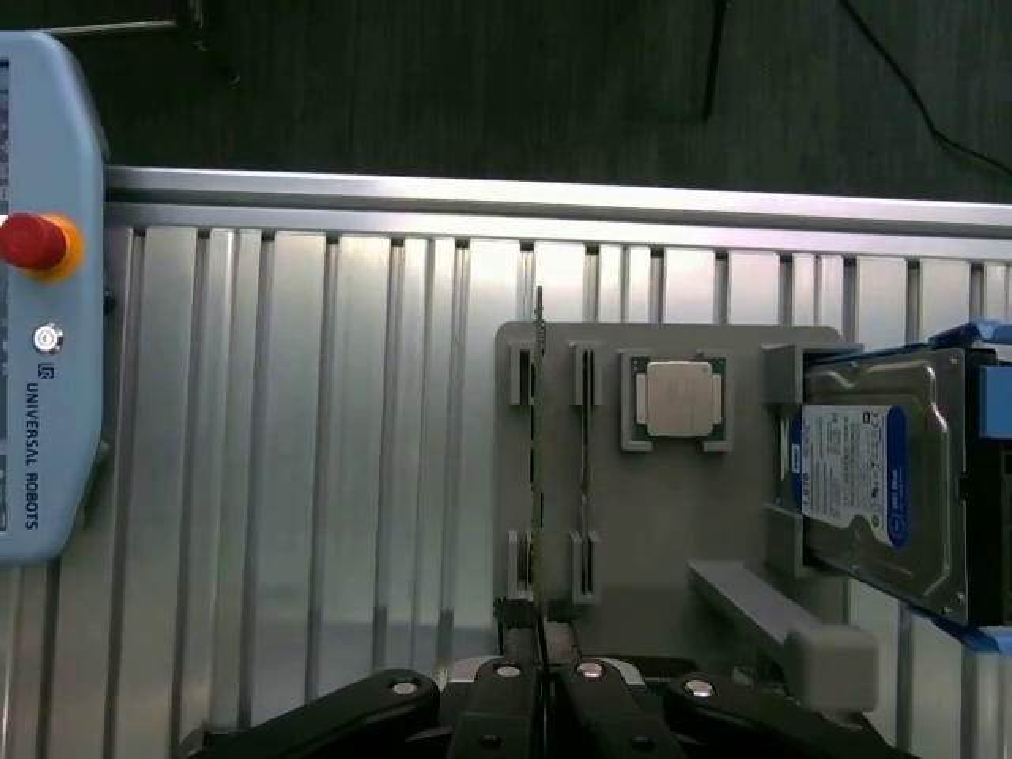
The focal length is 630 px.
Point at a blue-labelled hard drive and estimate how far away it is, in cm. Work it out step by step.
Position in the image: (897, 478)
Edge pixels: (896, 350), (896, 596)
Size in pixels = 596 - 350 = 246 px
Actual size ≈ 10.3 cm
Depth = focal length · actual size / size in pixels = 630 · 10.3 / 246 = 26.4 cm
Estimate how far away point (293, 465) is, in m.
0.375
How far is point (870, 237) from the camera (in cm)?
38.3
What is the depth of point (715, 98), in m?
1.261
